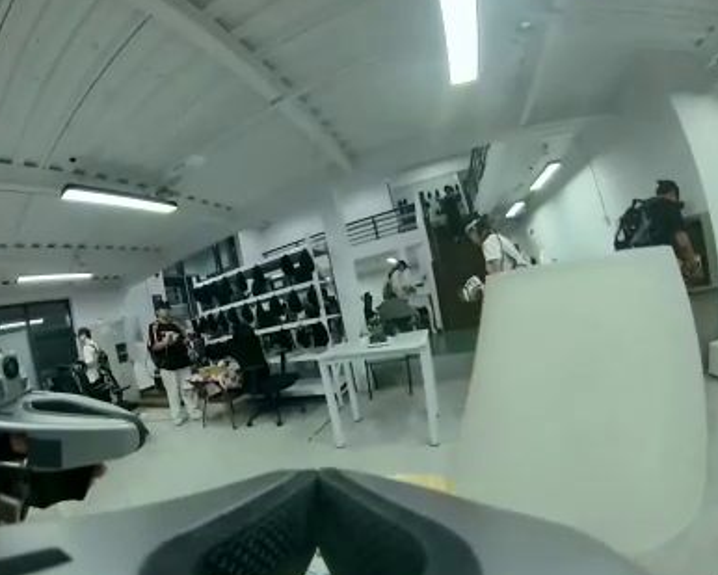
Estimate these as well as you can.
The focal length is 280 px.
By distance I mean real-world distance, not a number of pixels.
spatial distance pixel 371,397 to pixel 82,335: 4.65 m.
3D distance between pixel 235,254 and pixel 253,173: 2.31 m.
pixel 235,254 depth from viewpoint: 5.18 m.
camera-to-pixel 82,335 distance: 3.23 m.
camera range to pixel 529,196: 5.38 m.
